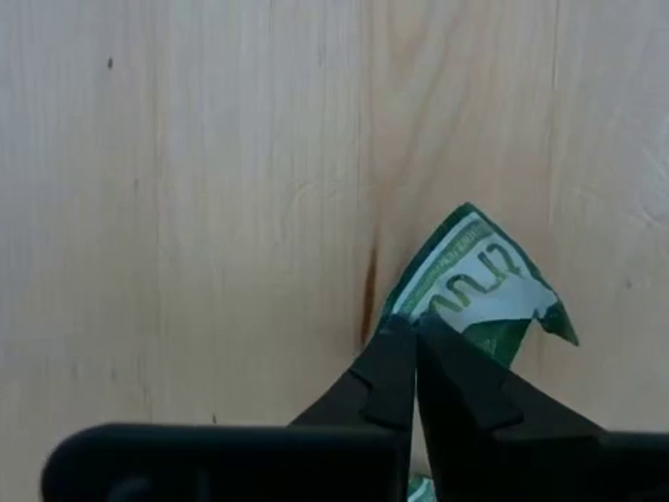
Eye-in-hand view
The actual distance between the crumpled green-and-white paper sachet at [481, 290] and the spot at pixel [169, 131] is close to 8.3 cm.
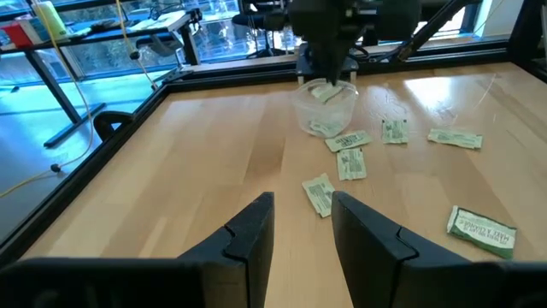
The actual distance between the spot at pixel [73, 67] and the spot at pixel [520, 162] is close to 444.9 cm.
